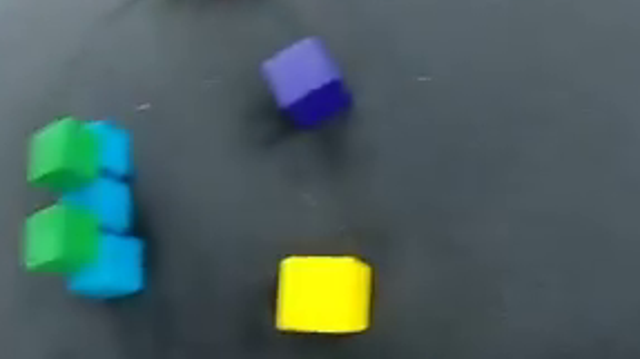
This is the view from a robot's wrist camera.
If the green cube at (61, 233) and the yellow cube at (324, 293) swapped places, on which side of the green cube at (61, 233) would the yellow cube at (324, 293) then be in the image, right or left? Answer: left
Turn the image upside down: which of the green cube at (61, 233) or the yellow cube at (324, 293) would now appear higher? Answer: the yellow cube
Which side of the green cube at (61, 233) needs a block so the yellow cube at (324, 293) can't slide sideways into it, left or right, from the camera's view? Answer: right
